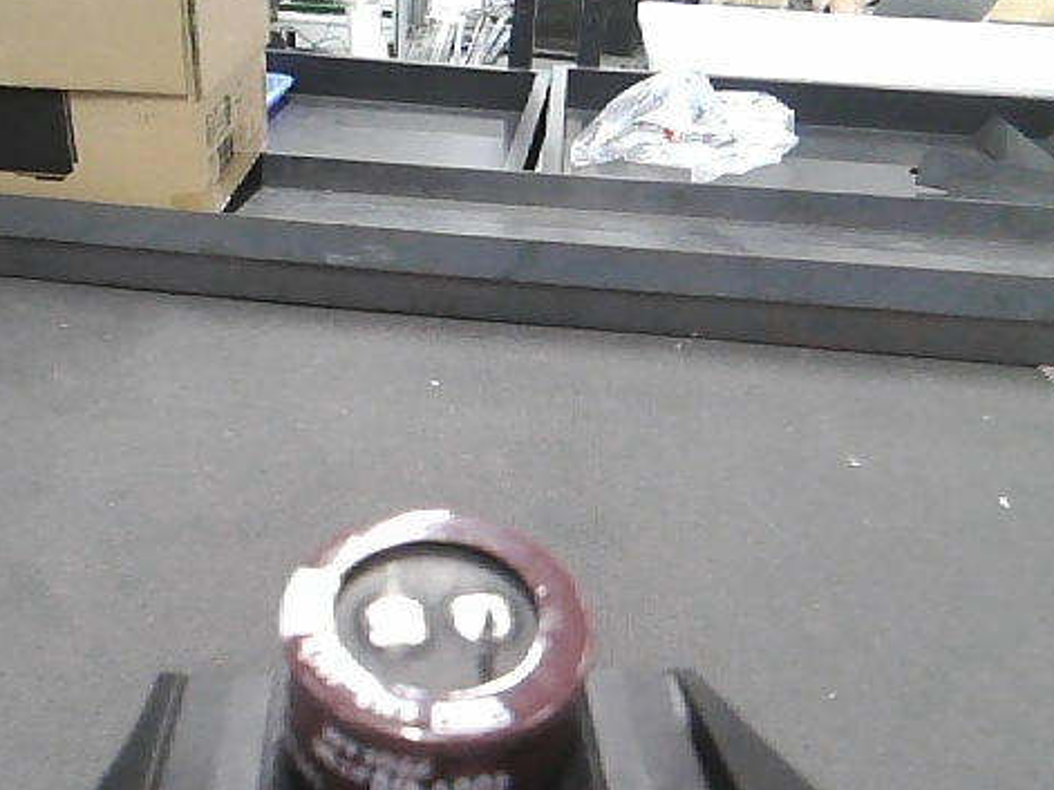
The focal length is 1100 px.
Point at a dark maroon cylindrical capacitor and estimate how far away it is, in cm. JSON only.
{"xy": [430, 735], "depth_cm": 10.0}
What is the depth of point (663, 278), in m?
0.915
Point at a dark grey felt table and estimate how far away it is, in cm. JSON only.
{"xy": [45, 466], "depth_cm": 73.8}
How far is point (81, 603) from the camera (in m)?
0.623
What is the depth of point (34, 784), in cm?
51.4
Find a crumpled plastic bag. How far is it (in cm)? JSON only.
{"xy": [683, 119], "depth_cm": 153.1}
